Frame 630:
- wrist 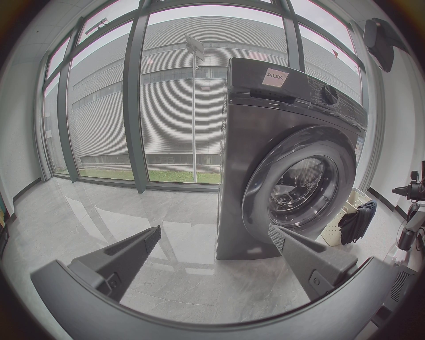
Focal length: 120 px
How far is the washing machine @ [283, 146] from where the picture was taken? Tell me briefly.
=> Close to 25.8 cm.
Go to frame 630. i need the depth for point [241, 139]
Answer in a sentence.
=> I'd estimate 27.8 cm.
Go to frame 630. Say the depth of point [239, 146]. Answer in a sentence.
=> It's roughly 28.6 cm from the lens.
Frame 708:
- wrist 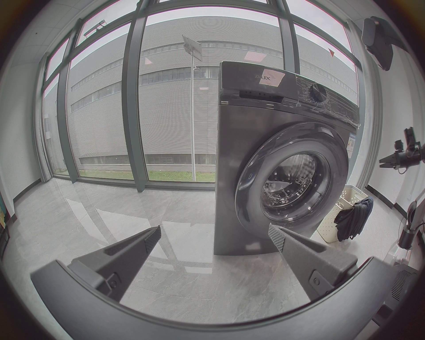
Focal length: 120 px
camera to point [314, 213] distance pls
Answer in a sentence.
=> Point [314, 213] sits about 41.1 cm away.
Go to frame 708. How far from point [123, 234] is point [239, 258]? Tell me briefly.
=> Around 77.7 cm.
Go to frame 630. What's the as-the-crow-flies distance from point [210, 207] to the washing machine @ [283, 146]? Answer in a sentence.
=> It comes to 81.6 cm.
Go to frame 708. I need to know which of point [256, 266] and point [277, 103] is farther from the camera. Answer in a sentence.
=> That would be point [256, 266].
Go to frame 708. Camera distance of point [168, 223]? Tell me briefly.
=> Roughly 76.9 cm from the viewpoint.
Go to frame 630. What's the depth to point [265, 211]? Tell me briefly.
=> 34.7 cm.
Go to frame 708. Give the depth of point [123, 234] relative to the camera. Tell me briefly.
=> Somewhere near 62.1 cm.
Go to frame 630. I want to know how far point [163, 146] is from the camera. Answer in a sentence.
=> Its depth is about 106.4 cm.
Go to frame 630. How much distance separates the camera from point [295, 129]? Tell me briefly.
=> 25.3 cm from the camera.
